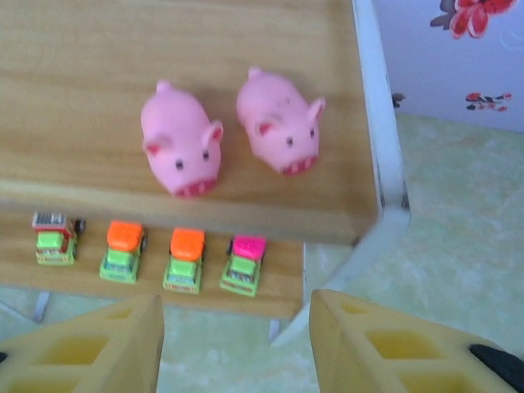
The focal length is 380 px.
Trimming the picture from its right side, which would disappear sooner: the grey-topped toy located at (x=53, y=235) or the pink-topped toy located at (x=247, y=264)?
the pink-topped toy
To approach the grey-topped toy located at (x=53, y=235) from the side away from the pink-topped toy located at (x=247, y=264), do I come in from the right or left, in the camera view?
left
